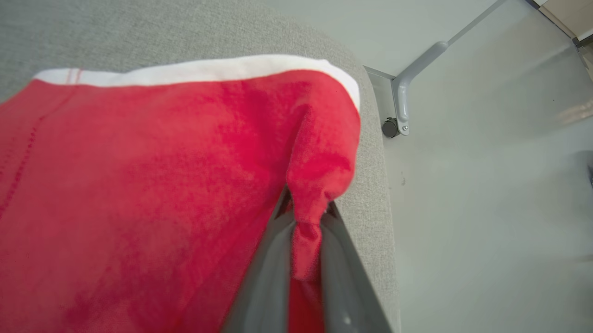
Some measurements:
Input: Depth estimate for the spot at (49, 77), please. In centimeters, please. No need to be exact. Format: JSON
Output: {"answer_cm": 12}
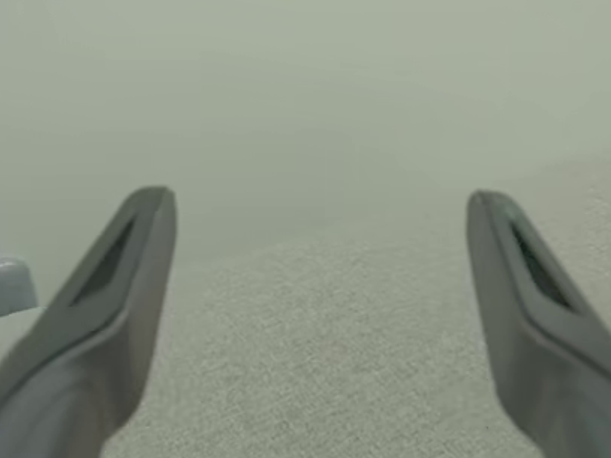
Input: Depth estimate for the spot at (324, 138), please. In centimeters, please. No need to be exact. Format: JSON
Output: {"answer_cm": 83}
